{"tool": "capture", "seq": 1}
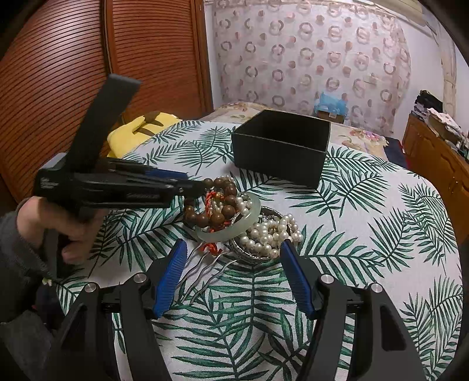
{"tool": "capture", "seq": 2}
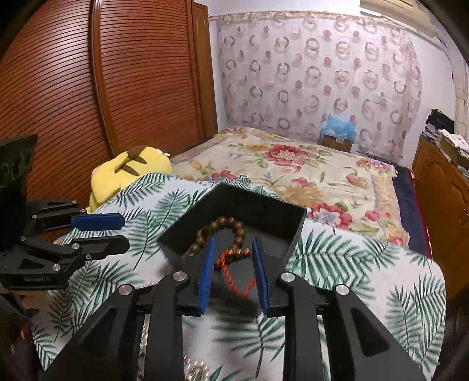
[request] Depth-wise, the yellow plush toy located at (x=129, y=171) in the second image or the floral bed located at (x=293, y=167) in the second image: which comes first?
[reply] the yellow plush toy
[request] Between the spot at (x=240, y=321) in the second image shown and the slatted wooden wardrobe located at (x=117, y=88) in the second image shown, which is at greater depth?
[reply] the slatted wooden wardrobe located at (x=117, y=88) in the second image shown
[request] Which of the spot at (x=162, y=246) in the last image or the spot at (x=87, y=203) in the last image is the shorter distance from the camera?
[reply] the spot at (x=162, y=246) in the last image
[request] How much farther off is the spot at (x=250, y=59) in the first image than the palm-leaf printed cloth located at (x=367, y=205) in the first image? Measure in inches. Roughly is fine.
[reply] 57 inches
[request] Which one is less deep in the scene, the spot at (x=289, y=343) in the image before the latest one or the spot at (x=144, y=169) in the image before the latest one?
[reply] the spot at (x=289, y=343) in the image before the latest one
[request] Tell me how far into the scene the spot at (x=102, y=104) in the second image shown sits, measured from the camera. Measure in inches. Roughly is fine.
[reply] 24 inches
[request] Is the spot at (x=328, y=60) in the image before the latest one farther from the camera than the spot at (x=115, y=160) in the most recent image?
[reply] yes
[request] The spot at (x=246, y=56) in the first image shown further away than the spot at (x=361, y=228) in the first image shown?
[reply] yes
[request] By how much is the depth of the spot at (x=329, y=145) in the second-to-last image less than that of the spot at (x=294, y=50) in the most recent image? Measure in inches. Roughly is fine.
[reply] 40 inches
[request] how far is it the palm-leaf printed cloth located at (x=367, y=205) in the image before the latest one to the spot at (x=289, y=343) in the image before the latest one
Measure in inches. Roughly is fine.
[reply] 8 inches
